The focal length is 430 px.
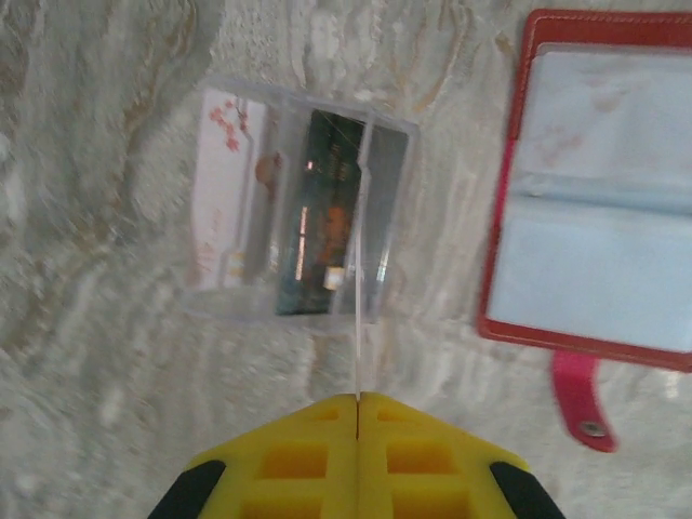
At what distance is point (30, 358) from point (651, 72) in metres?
0.406

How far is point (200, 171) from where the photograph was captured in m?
0.176

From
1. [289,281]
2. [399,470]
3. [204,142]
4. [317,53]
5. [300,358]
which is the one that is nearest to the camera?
[399,470]

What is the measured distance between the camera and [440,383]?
0.235 m

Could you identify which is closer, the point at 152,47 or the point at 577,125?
the point at 577,125

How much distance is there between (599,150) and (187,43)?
0.724 ft

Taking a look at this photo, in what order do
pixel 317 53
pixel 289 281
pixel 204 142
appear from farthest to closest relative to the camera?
pixel 317 53, pixel 289 281, pixel 204 142

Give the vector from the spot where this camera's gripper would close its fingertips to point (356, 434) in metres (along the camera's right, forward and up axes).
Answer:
(0.000, -0.021, 0.006)

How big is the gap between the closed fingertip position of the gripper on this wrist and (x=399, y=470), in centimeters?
2.4

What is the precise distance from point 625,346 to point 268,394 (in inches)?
7.74

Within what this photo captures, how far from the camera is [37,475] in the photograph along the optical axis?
0.315 meters

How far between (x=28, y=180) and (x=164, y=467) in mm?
211

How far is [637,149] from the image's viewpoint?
0.187m

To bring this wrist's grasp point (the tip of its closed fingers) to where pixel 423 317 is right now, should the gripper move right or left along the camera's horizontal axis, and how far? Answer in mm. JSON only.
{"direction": "right", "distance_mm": 38}

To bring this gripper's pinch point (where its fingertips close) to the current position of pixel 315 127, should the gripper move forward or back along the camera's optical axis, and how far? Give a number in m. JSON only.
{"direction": "forward", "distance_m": 0.088}

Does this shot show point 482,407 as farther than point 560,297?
Yes

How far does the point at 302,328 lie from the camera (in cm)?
24.8

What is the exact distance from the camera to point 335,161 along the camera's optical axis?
0.625 feet

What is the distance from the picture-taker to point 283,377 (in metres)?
0.256

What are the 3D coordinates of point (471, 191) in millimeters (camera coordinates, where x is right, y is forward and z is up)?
(61, 215, 35)

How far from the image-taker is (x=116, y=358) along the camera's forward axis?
28.1cm

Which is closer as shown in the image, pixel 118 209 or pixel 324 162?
pixel 324 162

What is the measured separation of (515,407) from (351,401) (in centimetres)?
17.6

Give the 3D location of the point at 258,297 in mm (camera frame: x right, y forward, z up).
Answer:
(-54, 250, -22)

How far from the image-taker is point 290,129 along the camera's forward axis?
17.6 cm

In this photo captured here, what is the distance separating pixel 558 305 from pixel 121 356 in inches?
10.55

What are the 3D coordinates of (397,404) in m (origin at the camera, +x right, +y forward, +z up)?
(0.009, 0.083, -0.028)
